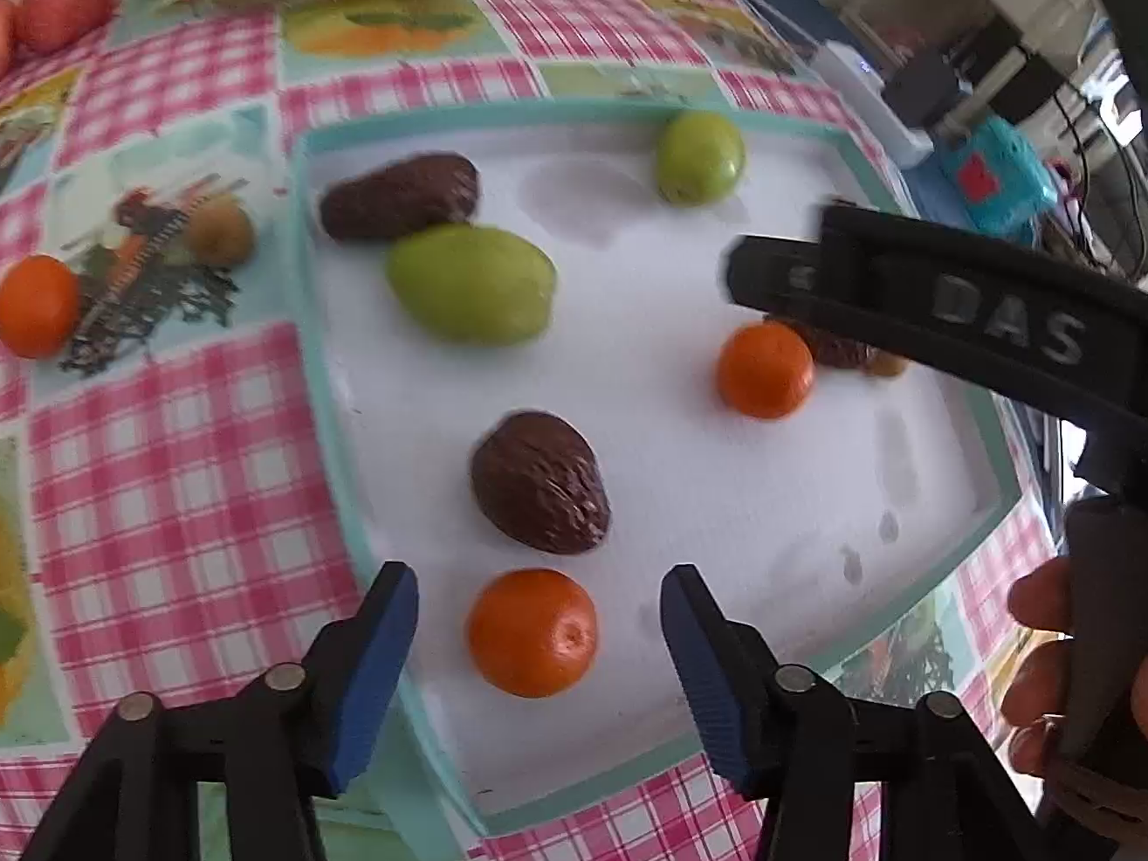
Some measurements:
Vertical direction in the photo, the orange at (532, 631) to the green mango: up.
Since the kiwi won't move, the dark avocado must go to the left in the image to meet it.
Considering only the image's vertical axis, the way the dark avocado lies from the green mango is down.
